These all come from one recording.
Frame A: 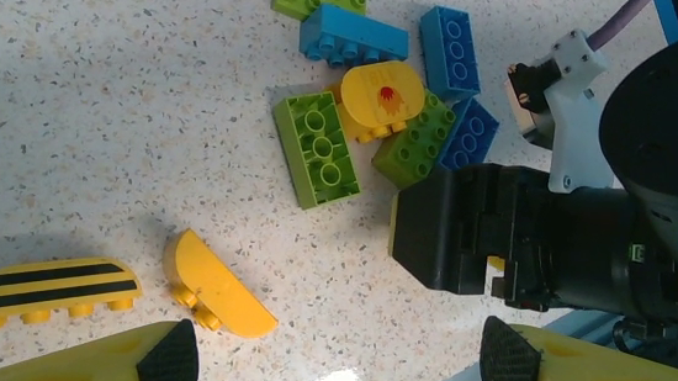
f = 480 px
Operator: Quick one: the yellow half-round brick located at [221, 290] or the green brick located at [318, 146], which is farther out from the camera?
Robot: the green brick
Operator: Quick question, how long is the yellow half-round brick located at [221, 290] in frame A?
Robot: approx. 5.9 centimeters
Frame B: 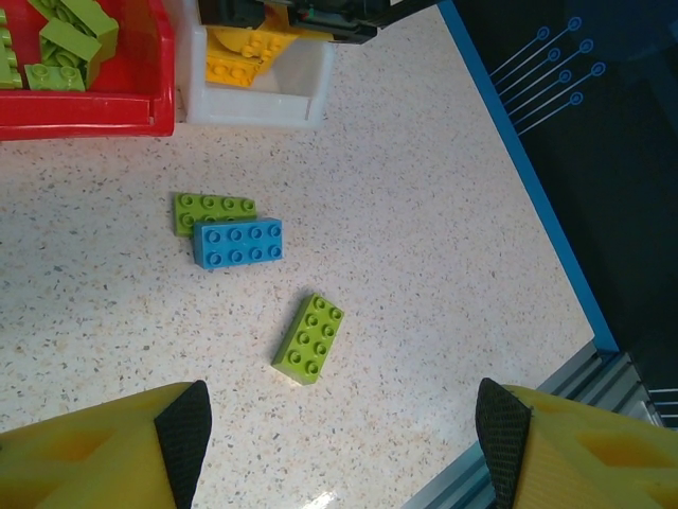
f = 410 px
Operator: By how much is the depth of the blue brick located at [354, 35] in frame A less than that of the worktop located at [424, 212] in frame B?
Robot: 17.3 centimeters
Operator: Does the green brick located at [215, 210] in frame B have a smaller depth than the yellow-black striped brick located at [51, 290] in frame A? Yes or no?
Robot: no
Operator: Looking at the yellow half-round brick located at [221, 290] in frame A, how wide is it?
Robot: approx. 2.7 centimeters
